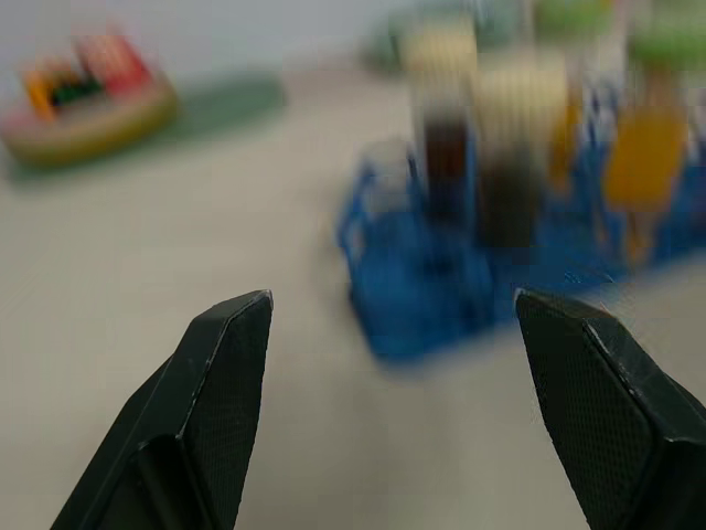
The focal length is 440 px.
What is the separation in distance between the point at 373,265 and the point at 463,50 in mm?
107

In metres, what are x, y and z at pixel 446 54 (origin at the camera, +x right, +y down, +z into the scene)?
(0.040, -0.090, 0.186)

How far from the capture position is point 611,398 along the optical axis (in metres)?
0.066

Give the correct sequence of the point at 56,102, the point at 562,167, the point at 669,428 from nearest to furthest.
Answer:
the point at 669,428, the point at 562,167, the point at 56,102

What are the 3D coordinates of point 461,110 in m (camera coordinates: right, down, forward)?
(0.050, -0.071, 0.198)

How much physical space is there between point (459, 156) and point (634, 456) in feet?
0.571

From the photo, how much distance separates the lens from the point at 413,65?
0.188m

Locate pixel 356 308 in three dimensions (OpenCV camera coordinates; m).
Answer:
(0.002, 0.024, 0.241)

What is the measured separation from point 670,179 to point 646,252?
44 millimetres

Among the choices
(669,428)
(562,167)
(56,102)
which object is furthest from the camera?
(56,102)

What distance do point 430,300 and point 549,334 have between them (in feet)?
0.398

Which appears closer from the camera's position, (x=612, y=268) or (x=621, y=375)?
(x=621, y=375)

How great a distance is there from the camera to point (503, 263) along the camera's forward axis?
0.704ft

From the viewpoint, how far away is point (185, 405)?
0.061m

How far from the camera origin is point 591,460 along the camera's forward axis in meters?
0.071

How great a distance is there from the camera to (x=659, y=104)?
0.171m

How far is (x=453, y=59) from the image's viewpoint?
0.186 m

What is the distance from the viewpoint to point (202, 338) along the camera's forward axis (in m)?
0.073

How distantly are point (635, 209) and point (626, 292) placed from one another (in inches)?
1.85

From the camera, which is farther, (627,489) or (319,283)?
(319,283)

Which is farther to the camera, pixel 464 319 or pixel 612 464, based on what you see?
pixel 464 319

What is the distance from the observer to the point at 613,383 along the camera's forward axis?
0.065 m
